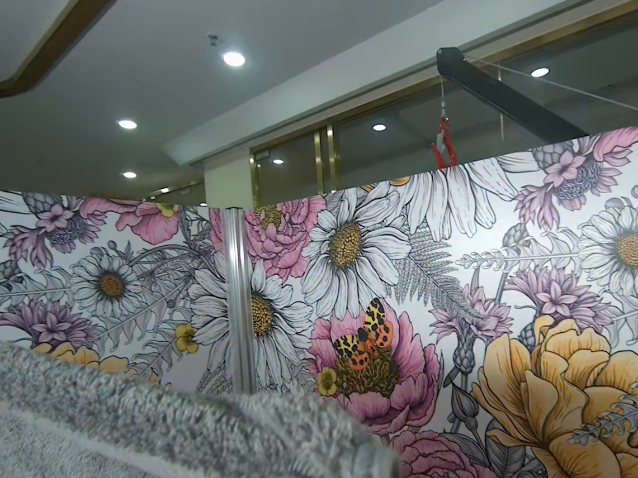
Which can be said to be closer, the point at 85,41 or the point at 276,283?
the point at 276,283

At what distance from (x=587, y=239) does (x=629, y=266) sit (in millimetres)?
60

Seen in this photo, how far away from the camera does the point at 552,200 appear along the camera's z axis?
52.8cm

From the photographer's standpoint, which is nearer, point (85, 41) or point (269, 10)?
point (269, 10)

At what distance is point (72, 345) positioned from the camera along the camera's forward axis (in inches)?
28.26

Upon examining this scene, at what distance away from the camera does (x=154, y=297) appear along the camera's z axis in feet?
2.734

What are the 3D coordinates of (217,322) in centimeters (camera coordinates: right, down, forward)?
(-24.0, 19.5, 93.4)

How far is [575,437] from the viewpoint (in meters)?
0.489

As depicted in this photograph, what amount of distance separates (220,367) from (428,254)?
22.59 inches

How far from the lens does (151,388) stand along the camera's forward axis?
13.6 cm

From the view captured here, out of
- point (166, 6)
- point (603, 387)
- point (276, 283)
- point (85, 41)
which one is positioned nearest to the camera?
point (603, 387)

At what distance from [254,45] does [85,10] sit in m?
0.790

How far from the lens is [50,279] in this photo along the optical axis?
71.0 cm

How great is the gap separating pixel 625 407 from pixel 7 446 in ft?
2.090

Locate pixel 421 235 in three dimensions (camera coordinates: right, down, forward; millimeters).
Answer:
(190, -2, 672)

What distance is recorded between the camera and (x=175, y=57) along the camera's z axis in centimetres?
242.0

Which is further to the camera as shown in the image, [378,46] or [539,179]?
[378,46]

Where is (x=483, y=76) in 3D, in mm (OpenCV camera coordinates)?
(469, -423, 1049)

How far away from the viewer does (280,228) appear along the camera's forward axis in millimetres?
909

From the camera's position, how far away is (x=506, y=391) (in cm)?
55.7

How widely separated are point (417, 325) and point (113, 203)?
2.071 ft

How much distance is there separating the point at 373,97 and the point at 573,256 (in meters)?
2.258

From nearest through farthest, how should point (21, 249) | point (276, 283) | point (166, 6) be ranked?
point (21, 249), point (276, 283), point (166, 6)
